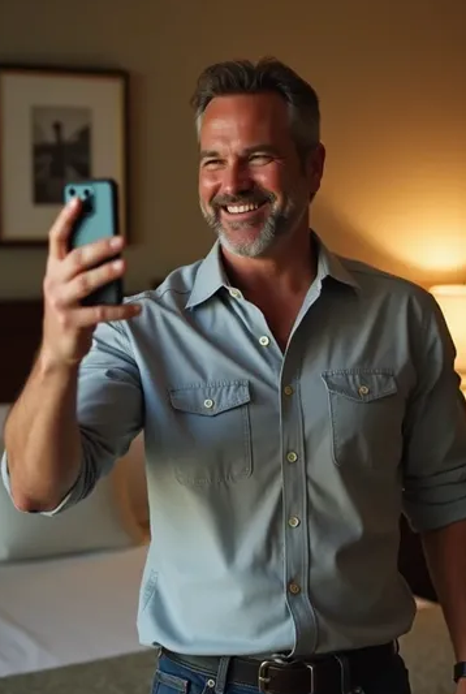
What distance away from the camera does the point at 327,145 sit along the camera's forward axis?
13.0ft

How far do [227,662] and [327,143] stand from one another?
2.80 m

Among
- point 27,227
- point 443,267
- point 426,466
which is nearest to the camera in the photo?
point 426,466

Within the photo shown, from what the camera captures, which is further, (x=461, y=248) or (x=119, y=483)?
(x=461, y=248)

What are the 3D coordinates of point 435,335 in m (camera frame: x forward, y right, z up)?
(1.55, 0.27, 0.02)

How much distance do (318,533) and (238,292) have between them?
0.32 meters

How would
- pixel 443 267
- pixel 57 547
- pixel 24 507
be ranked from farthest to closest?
pixel 443 267, pixel 57 547, pixel 24 507

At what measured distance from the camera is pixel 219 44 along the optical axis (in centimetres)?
376

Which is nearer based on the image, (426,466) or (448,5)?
(426,466)

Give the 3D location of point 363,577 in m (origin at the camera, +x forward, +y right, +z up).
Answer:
(1.44, 0.16, -0.28)

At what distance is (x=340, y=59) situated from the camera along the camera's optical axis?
156 inches

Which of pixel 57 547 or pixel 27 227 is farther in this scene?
pixel 27 227

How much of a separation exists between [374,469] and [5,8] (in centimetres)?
243

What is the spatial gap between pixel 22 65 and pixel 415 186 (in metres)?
1.47

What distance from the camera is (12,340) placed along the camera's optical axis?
11.4 feet

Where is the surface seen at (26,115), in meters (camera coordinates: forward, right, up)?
(3.49, -0.61, 0.68)

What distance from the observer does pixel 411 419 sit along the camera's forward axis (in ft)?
5.05

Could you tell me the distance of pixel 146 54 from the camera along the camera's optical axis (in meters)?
3.66

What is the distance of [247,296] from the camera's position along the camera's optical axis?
154 centimetres

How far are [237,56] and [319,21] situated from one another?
32cm

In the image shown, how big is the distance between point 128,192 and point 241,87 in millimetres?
2191

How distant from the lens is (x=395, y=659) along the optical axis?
1465 mm

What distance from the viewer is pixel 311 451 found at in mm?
1428
